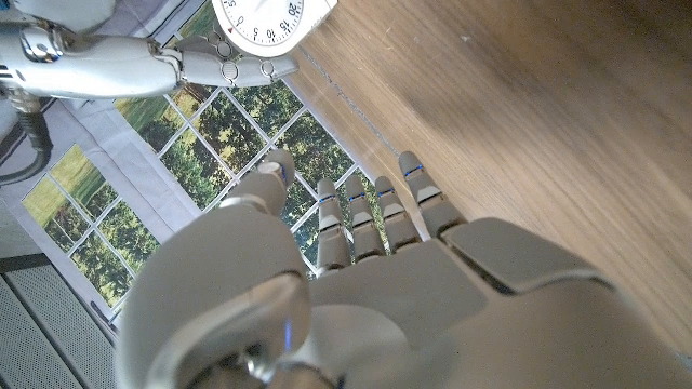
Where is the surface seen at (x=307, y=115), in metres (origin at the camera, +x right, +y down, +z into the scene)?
(-0.088, -0.209, 0.648)

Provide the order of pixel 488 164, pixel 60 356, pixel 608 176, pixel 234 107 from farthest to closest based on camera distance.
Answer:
pixel 60 356
pixel 234 107
pixel 488 164
pixel 608 176

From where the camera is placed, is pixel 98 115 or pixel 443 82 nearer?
pixel 443 82

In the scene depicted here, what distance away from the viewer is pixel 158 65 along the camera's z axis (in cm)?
19.5

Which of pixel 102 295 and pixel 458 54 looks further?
pixel 102 295

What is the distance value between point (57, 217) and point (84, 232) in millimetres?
90

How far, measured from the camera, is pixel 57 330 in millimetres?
1164

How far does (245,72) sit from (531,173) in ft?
0.81

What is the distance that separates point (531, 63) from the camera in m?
0.11

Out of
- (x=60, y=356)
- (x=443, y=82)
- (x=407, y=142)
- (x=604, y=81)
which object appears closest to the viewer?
(x=604, y=81)

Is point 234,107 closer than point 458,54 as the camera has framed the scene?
No

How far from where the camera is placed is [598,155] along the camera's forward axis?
11.7 cm

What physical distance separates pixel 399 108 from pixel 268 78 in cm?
13.6

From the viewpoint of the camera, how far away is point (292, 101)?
651mm

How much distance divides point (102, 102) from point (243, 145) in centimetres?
42.5

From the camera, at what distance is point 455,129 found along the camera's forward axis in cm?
19.6

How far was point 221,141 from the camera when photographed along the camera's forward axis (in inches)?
26.19

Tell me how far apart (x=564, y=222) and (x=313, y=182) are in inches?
21.05

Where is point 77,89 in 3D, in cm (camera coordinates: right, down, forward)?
(-20.2, -7.8, 18.6)

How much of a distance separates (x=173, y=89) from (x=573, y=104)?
27.1cm

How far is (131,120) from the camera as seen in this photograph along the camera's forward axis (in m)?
0.68

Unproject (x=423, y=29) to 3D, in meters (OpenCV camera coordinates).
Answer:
(0.052, -0.098, 0.151)

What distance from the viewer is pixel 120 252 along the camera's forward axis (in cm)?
69.1
